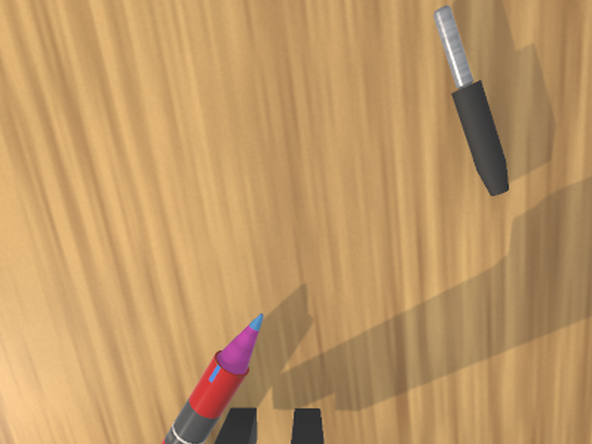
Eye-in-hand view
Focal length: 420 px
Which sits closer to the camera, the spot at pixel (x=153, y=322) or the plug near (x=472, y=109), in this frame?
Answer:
plug near (x=472, y=109)
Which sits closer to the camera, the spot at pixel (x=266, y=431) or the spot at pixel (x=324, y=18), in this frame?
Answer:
spot at pixel (x=324, y=18)
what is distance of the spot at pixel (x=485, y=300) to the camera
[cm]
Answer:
11.5
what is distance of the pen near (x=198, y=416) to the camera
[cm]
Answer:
11.4
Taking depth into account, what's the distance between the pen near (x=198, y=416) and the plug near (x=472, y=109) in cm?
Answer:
10.7
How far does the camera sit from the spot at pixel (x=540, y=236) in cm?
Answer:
11.1
